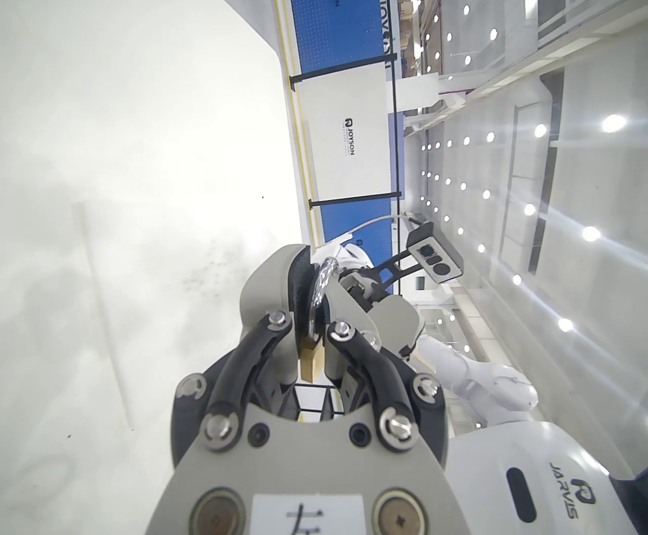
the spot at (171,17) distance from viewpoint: 24.8cm
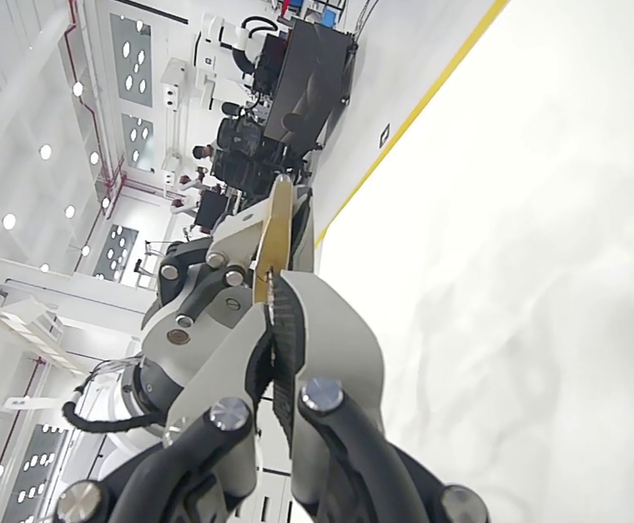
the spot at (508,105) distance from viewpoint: 37.0cm
